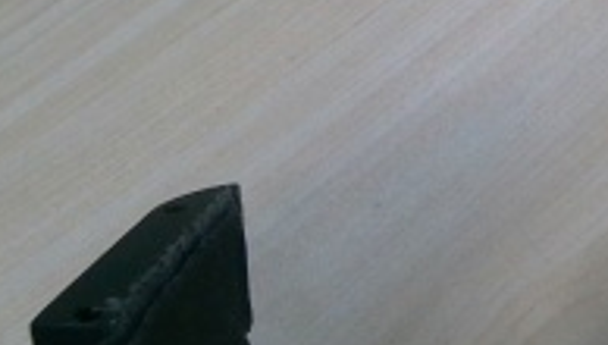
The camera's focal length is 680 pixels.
Please give distance of point (92, 230) from point (509, 239). Report lengths in centimetres. Answer: 8.9 cm
Tell me the distance from the viewpoint to point (101, 83). Report lengths in centimetres. Answer: 17.3 cm
Figure out whether point (509, 239) or point (249, 79) is nearer the camera. Answer: point (509, 239)
Report the depth value at point (503, 155). Report lengths in centimetres. Answer: 14.7 cm
how far is point (249, 79) from point (101, 83) in real life
Report lengths in centimetres. Answer: 3.5 cm
What distance separates point (405, 186) from the camera, in centimetres? Answer: 14.8 cm
Is point (474, 26) less than 40 cm away from where the picture was taken? (Y/N) Answer: Y
